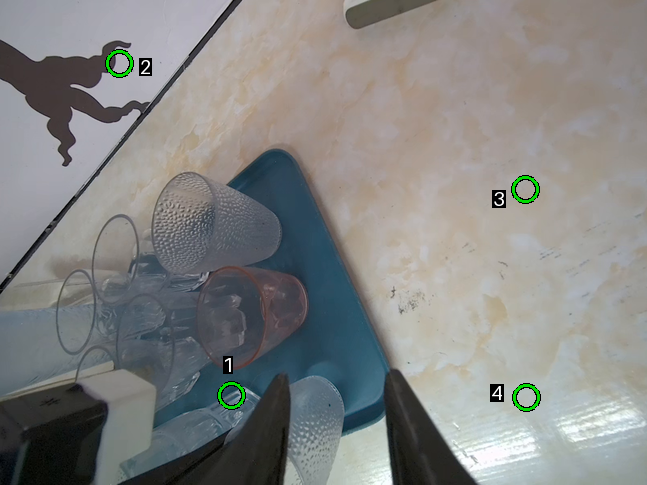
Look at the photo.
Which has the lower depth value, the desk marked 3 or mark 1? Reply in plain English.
The desk marked 3 is in front.

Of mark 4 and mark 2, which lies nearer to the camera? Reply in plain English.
Mark 4, I think.

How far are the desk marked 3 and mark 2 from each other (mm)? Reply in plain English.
I get 532 mm.

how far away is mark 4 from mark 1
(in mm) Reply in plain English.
roughly 285 mm

